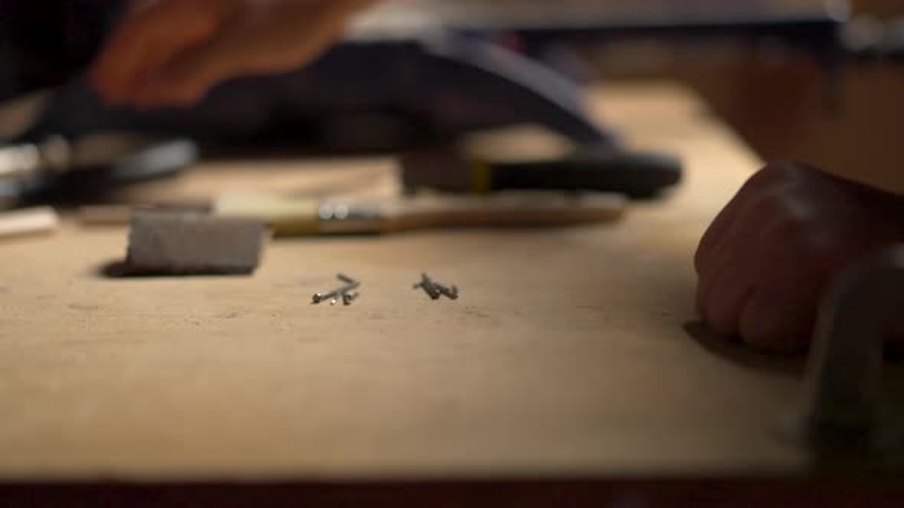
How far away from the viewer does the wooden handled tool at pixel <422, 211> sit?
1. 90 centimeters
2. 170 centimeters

1

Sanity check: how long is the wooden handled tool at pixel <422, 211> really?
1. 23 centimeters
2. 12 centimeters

1

